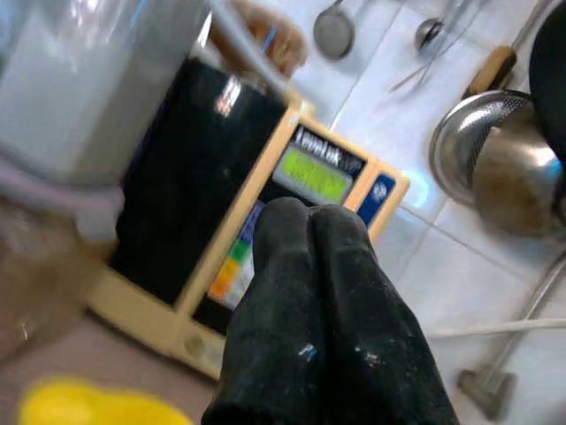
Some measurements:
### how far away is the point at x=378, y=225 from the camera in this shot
Roughly 331 millimetres

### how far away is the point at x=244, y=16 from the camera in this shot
Roughly 352 millimetres

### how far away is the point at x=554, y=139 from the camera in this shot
Roughly 372 millimetres

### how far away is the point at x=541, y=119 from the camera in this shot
Roughly 381 millimetres

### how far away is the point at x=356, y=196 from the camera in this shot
Roughly 326 millimetres

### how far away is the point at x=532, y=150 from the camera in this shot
Roughly 392 millimetres

